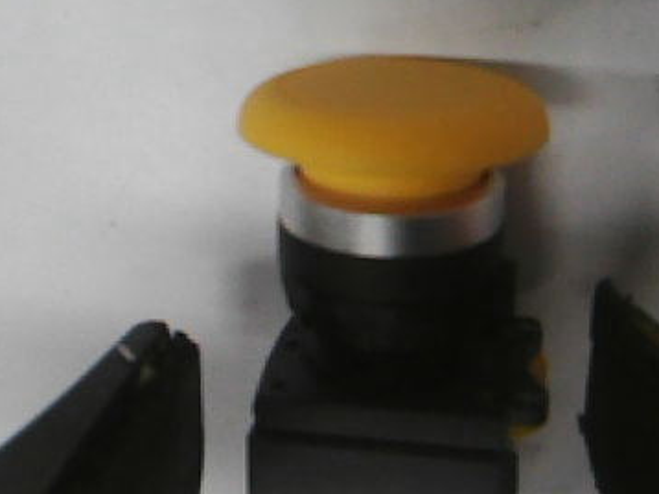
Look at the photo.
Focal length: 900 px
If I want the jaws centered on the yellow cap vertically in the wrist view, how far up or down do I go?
Around 0.035 m up, I think.

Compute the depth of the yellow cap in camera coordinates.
It's 0.103 m away.

